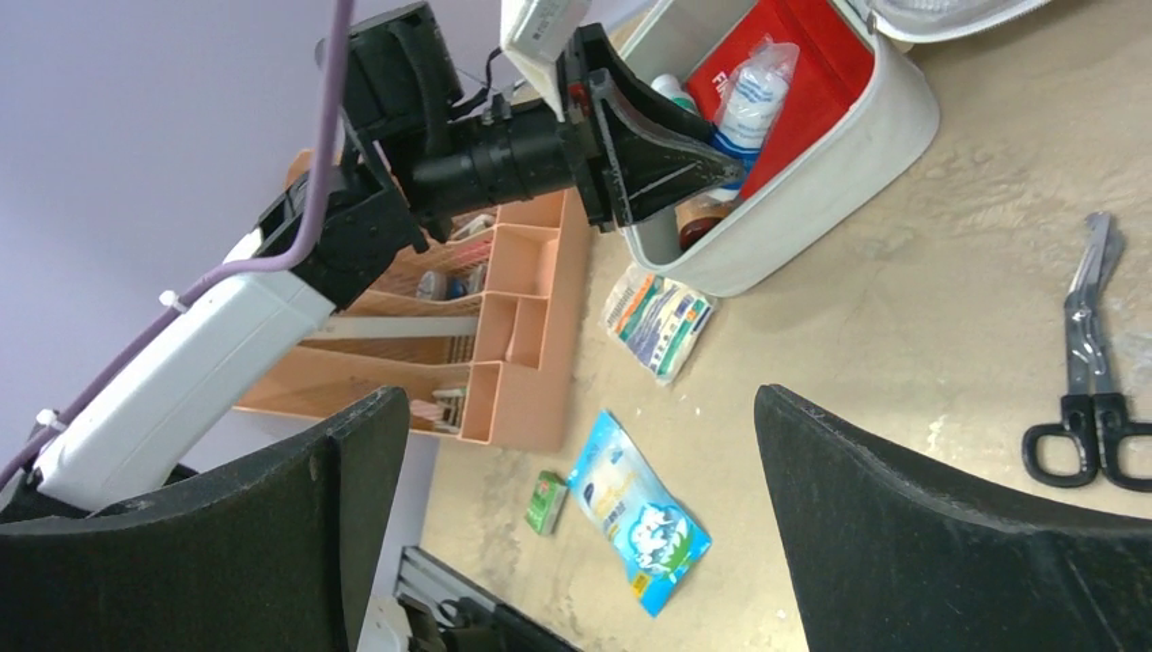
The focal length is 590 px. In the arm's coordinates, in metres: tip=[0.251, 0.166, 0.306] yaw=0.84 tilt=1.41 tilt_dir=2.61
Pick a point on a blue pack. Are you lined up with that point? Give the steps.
Blue pack: at (654, 533)
Where the gripper would land, going straight down: (1002, 499)
Gap right in the image: about -0.251 m
Gap up in the image: about 0.000 m
Image right, in the arm's axes = (cos(yaw), sin(yaw)) = (cos(0.84), sin(0.84)) = (0.667, 0.745)
Image up, in the arm's axes = (-sin(yaw), cos(yaw)) = (-0.745, 0.667)
Move = gap right * image right + gap up * image up = -0.251 * (0.667, 0.745) + 0.000 * (-0.745, 0.667) = (-0.167, -0.187) m
Goal = tip + move = (0.251, 0.166) + (-0.167, -0.187) = (0.084, -0.021) m
Length of the move = sqrt((-0.167)^2 + (-0.187)^2) = 0.251 m
Lined up (within 0.02 m)? 0.251 >= 0.02, so no
